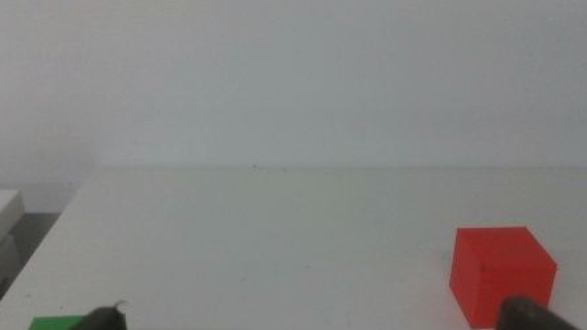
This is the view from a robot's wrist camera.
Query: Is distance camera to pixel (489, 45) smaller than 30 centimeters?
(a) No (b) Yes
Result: (a)
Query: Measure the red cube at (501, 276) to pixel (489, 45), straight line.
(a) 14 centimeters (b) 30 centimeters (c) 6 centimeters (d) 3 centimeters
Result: (b)
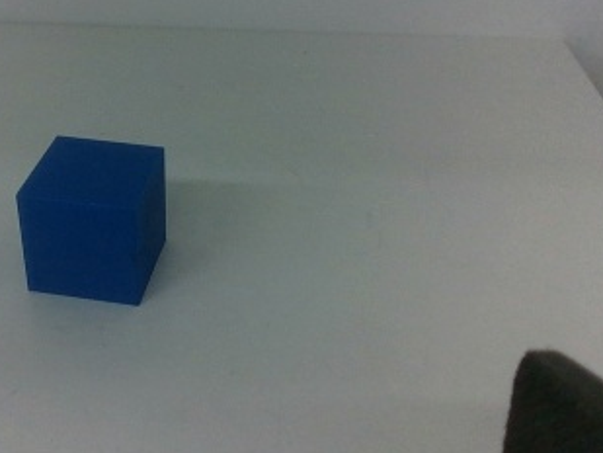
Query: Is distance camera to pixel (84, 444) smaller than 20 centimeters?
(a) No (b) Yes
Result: (a)
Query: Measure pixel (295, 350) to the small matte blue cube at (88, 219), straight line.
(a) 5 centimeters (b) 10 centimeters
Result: (b)
